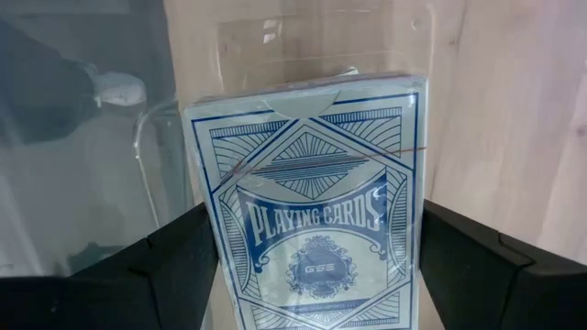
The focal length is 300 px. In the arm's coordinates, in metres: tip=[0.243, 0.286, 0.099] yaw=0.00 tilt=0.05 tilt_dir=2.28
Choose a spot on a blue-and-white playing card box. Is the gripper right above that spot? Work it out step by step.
Blue-and-white playing card box: at (306, 149)
Where the gripper would land: (320, 213)
Error right in the picture ~ -0.006 m
Error up in the picture ~ 0.030 m
Picture right, in the arm's axes = (cos(yaw), sin(yaw)) = (cos(0.00), sin(0.00)) = (1.000, 0.000)
Picture up, in the arm's axes = (-sin(yaw), cos(yaw)) = (0.000, 1.000)
Move = error right * picture right + error up * picture up = -0.006 * (1.000, 0.000) + 0.030 * (0.000, 1.000) = (-0.006, 0.030) m
New position = tip + move = (0.243, 0.286) + (-0.006, 0.030) = (0.237, 0.316) m
Length of the move = sqrt((-0.006)**2 + 0.030**2) = 0.031 m
Lined up (within 0.02 m)? 0.031 >= 0.02, so no
